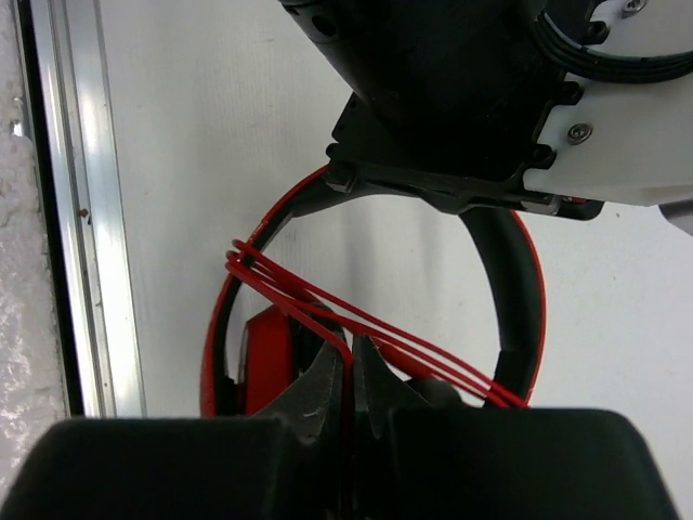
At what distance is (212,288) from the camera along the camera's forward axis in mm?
306

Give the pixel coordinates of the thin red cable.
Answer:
[325, 310]

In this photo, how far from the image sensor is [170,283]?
295 mm

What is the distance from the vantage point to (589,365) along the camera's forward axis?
464 mm

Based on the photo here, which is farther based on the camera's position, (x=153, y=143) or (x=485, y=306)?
(x=485, y=306)

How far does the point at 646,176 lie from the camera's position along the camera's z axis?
9.3cm

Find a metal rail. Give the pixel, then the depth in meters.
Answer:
(81,206), 0.271 meters

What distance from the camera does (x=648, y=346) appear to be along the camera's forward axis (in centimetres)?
50.2

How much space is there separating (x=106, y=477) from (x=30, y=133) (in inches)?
11.89

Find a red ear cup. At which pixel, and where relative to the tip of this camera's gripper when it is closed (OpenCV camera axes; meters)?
(269, 363), offset (-0.035, 0.021, 0.039)

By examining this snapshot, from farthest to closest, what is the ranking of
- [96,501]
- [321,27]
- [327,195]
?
[327,195] → [321,27] → [96,501]

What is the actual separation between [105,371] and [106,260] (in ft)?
0.242

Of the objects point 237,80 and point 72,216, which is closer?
point 72,216

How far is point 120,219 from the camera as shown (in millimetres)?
280

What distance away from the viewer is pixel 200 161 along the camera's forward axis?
29.8 cm

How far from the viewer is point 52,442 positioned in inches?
1.27

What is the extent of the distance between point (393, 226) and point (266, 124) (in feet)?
0.426

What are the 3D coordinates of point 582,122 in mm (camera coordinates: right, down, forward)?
(59, -36, 108)

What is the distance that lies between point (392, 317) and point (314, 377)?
0.897 feet

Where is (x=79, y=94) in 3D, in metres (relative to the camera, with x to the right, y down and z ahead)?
(-0.173, -0.107, 0.267)
